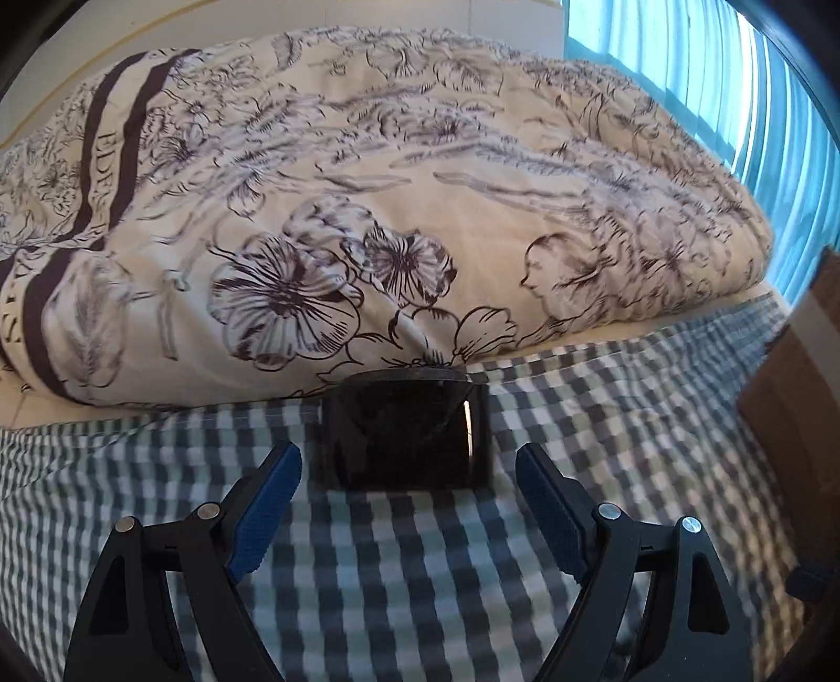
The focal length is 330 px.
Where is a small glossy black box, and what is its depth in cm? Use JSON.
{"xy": [407, 432], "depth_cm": 12.4}
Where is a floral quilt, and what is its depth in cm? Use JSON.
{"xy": [366, 210], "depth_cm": 15.9}
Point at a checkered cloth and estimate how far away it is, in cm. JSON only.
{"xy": [421, 576], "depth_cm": 11.0}
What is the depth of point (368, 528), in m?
0.125
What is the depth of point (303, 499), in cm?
13.1
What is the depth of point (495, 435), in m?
0.150
